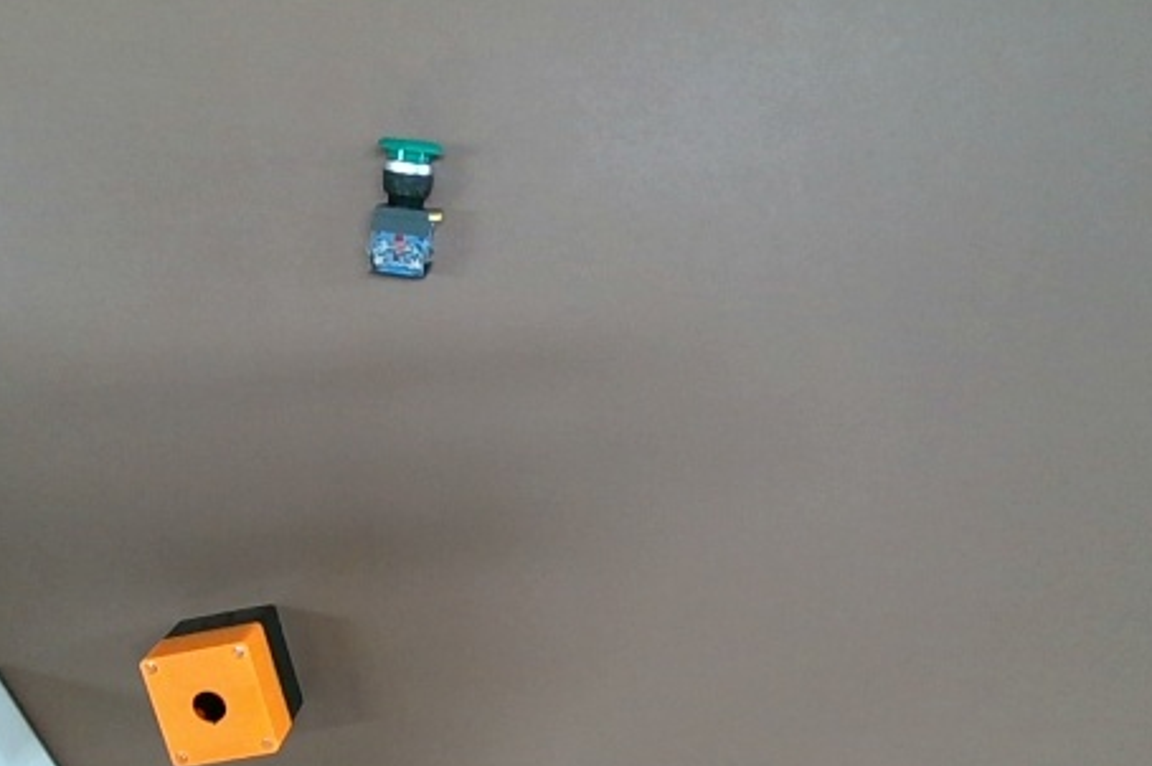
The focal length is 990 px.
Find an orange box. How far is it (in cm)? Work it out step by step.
Position in the image: (224, 691)
Opposite edges: (155, 709), (293, 668)
Apparent size = √((293 − 155)² + (709 − 668)²) = 144 px
Actual size ≈ 9.0 cm
Depth = focal length × actual size / apparent size = 990 × 9.0 / 144 = 61.9 cm
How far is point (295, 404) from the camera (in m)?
0.630
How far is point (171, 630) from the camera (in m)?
0.667
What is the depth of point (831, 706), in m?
0.664
